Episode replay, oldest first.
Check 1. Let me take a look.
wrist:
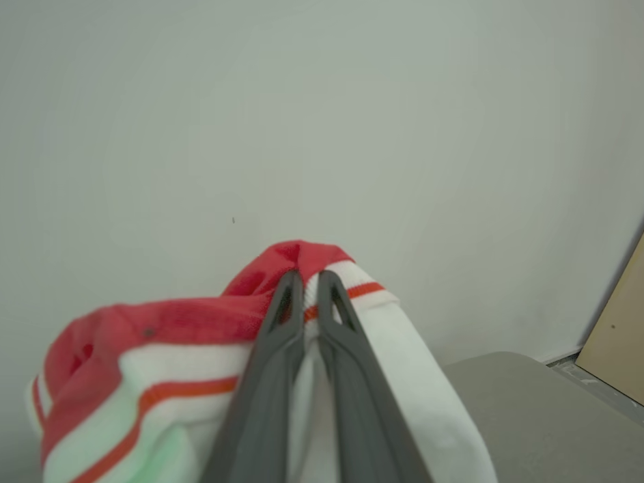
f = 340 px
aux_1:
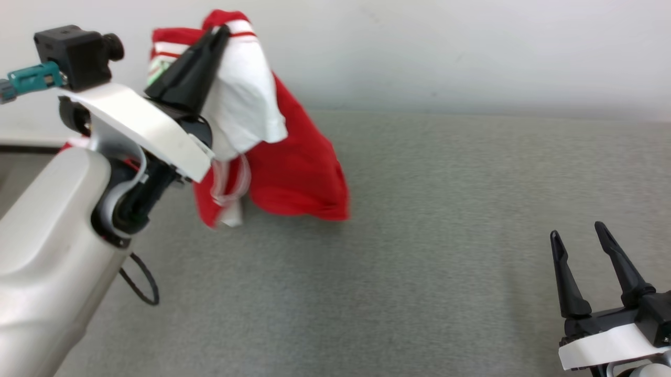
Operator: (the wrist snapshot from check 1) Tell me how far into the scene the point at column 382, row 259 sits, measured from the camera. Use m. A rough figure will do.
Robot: ~0.63 meters.
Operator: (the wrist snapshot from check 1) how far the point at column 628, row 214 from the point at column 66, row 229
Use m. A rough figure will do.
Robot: ~1.41 meters.
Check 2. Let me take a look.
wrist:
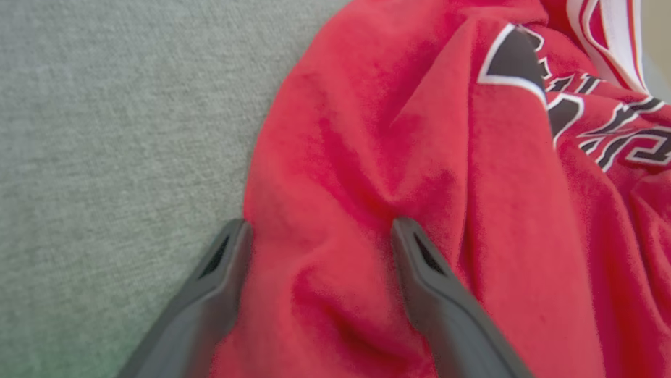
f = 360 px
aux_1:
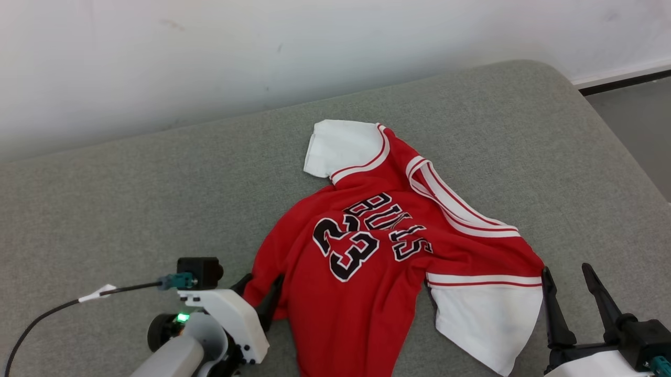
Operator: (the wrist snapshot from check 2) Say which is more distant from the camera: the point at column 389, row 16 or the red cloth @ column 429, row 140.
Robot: The point at column 389, row 16.
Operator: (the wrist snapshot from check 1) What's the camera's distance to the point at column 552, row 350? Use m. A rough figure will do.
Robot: ~1.20 meters.
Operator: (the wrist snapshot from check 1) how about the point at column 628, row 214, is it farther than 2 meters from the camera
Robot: No.
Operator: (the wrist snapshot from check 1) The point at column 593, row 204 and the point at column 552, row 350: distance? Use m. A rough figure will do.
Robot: ~0.55 meters.
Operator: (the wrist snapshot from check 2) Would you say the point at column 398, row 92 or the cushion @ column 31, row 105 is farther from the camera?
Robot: The point at column 398, row 92.
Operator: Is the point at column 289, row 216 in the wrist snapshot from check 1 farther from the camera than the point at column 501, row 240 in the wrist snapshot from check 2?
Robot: Yes.
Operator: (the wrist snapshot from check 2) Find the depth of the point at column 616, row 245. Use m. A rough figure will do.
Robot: ~0.15 meters.
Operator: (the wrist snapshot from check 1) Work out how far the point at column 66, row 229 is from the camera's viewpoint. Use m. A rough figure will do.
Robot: ~0.37 meters.
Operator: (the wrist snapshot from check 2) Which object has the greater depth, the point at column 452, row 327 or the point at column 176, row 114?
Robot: The point at column 176, row 114.
